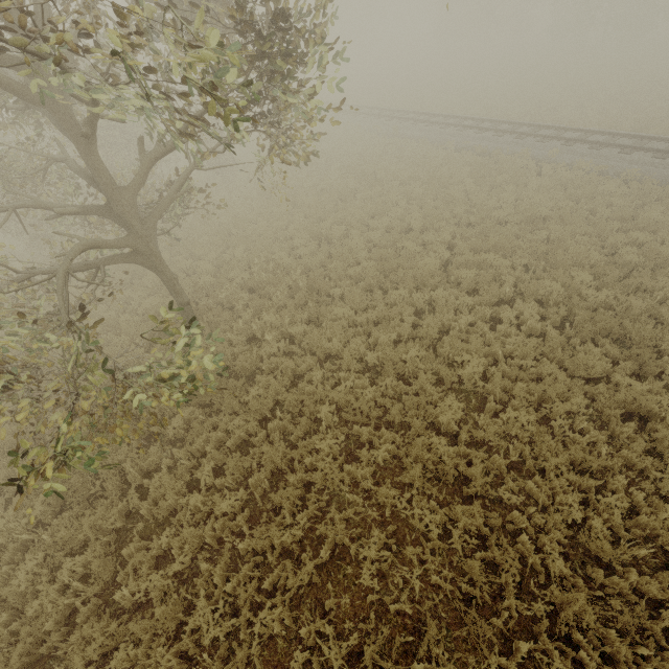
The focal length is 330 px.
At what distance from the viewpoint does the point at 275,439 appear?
272 inches

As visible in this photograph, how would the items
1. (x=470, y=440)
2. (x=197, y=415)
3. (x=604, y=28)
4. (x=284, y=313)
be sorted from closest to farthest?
(x=470, y=440) < (x=197, y=415) < (x=284, y=313) < (x=604, y=28)

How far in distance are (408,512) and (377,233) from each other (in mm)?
10160

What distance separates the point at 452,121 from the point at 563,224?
13847 mm

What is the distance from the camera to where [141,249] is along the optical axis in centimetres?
790

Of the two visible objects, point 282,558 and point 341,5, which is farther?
point 341,5

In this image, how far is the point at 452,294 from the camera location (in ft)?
32.6

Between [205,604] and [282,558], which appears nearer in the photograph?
[205,604]

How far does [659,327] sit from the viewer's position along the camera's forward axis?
7.86 meters

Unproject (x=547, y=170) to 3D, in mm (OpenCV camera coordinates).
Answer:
(9514, -7317, 14961)

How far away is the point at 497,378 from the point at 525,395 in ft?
2.05

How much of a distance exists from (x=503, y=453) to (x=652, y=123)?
21.7 metres

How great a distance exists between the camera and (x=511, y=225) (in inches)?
477

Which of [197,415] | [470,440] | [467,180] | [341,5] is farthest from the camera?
[341,5]

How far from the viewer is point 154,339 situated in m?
5.34

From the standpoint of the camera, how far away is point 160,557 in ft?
19.7

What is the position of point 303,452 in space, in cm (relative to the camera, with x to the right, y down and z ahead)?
(-60, 230, 654)

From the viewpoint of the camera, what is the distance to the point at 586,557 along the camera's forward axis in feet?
17.3

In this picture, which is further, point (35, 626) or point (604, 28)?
point (604, 28)

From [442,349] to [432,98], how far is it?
2826cm
